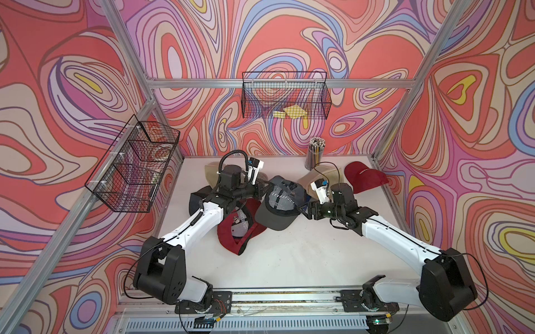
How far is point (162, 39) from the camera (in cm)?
79.8
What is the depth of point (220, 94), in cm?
97.7
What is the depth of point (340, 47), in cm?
83.6
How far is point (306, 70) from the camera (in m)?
0.91
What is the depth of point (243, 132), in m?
1.15
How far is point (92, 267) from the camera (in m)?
0.65
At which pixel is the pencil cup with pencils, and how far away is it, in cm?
(315, 150), 104.6 cm
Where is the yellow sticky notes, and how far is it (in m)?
(293, 111), 0.923 m
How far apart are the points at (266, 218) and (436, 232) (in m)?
0.69
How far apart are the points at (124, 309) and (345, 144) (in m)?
1.28
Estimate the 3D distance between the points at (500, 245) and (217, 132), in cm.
119.6
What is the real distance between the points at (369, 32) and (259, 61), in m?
0.44
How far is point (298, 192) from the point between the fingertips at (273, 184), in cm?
11.0
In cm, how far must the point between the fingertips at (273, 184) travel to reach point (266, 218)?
17.7
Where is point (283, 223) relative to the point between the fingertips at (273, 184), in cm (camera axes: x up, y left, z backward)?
-18.1, -4.6, -11.3
